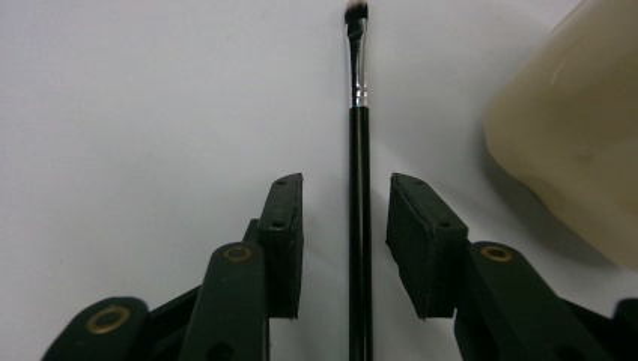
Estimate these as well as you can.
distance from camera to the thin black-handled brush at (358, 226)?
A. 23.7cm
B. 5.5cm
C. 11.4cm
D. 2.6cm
C.
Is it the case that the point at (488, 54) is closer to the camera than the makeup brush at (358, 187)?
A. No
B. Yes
A.
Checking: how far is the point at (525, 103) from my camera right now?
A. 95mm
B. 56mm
A.
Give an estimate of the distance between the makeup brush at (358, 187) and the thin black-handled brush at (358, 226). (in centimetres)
1.4cm
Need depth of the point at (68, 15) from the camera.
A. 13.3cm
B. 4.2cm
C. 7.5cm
A.
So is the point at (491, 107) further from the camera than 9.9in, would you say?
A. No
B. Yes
A.
